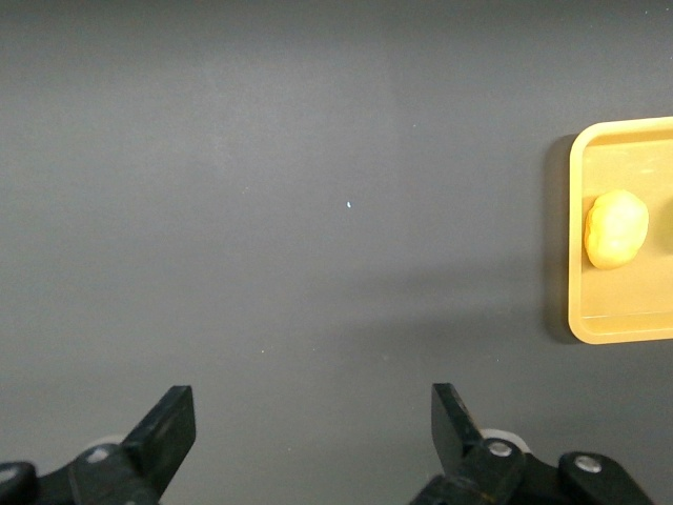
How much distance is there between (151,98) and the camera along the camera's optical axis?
1.579ft

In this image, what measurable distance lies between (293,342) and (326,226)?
0.157 m

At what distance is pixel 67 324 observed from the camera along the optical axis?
528mm

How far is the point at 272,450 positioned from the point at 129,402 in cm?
20.4

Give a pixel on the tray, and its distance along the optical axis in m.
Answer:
(621, 317), 0.516 m

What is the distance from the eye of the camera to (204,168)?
19.46 inches

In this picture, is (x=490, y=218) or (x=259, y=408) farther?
(x=259, y=408)

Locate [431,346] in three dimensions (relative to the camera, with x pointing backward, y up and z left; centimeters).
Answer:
(-53.0, -11.7, -12.0)

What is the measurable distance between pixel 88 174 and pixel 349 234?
32.9 centimetres

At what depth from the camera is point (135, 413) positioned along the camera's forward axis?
549 millimetres

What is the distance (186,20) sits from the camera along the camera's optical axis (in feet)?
1.532

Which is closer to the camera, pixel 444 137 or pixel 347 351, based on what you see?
pixel 444 137

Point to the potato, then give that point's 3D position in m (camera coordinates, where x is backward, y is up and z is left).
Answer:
(615, 228), at (-0.452, 0.032, -0.309)

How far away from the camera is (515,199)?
0.498 meters

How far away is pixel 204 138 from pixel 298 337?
0.273 m

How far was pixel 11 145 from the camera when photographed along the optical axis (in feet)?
1.612

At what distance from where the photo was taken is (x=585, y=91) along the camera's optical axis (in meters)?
0.476

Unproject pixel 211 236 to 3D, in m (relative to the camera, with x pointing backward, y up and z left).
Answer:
(-0.508, 0.026, 0.159)
